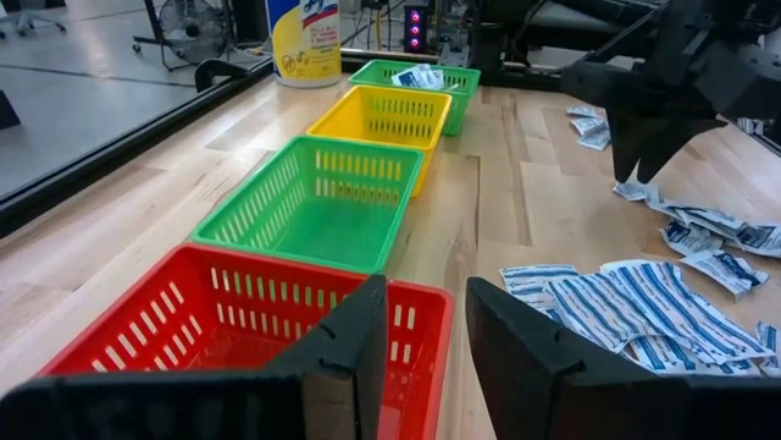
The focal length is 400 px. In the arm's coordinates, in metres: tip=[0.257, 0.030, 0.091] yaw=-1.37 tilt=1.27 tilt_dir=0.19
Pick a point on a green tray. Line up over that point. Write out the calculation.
Green tray: at (313, 213)
Going straight down, the gripper lands at: (414, 423)
Error right in the image ~ -0.083 m
Error up in the image ~ 0.223 m
Image right, in the arm's axes = (cos(yaw), sin(yaw)) = (cos(-1.37), sin(-1.37)) = (0.199, -0.980)
Image up, in the arm's axes = (-sin(yaw), cos(yaw)) = (0.980, 0.199)
Move = error right * image right + error up * image up = -0.083 * (0.199, -0.980) + 0.223 * (0.980, 0.199) = (0.202, 0.126) m
New position = tip + move = (0.257, 0.030) + (0.202, 0.126) = (0.459, 0.156) m
Length of the move = sqrt(0.202**2 + 0.126**2) = 0.238 m
Lined up already (within 0.02 m)? 0.238 >= 0.02, so no
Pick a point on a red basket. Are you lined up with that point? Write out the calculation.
Red basket: at (223, 304)
Going straight down, the gripper lands at: (414, 423)
Error right in the image ~ -0.114 m
Error up in the image ~ 0.091 m
Image right, in the arm's axes = (cos(yaw), sin(yaw)) = (cos(-1.37), sin(-1.37)) = (0.199, -0.980)
Image up, in the arm's axes = (-sin(yaw), cos(yaw)) = (0.980, 0.199)
Move = error right * image right + error up * image up = -0.114 * (0.199, -0.980) + 0.091 * (0.980, 0.199) = (0.066, 0.130) m
New position = tip + move = (0.257, 0.030) + (0.066, 0.130) = (0.323, 0.160) m
Length of the move = sqrt(0.066**2 + 0.130**2) = 0.146 m
Lined up (within 0.02 m)? 0.146 >= 0.02, so no
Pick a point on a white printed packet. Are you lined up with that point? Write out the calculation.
White printed packet: at (725, 268)
Going straight down, the gripper lands at: (414, 423)
Error right in the image ~ 0.257 m
Error up in the image ~ 0.154 m
Image right, in the arm's axes = (cos(yaw), sin(yaw)) = (cos(-1.37), sin(-1.37)) = (0.199, -0.980)
Image up, in the arm's axes = (-sin(yaw), cos(yaw)) = (0.980, 0.199)
Move = error right * image right + error up * image up = 0.257 * (0.199, -0.980) + 0.154 * (0.980, 0.199) = (0.202, -0.221) m
New position = tip + move = (0.257, 0.030) + (0.202, -0.221) = (0.459, -0.191) m
Length of the move = sqrt(0.202**2 + (-0.221)**2) = 0.299 m
Lined up (within 0.02 m)? 0.299 >= 0.02, so no
